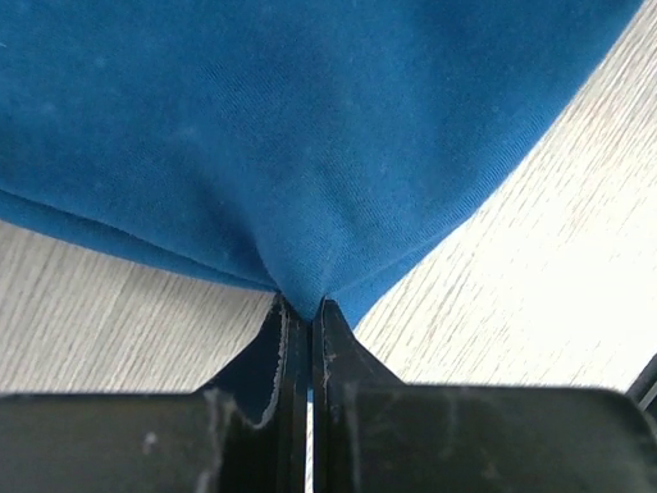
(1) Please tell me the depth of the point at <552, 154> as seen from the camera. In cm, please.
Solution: 18.6 centimetres
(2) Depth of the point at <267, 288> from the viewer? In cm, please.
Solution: 15.8 centimetres
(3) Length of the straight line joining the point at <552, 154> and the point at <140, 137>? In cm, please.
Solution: 14.4 centimetres
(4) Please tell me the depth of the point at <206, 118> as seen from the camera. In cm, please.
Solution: 13.2 centimetres
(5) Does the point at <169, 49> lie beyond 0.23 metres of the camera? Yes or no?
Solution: No
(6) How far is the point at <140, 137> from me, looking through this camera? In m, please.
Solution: 0.131 metres
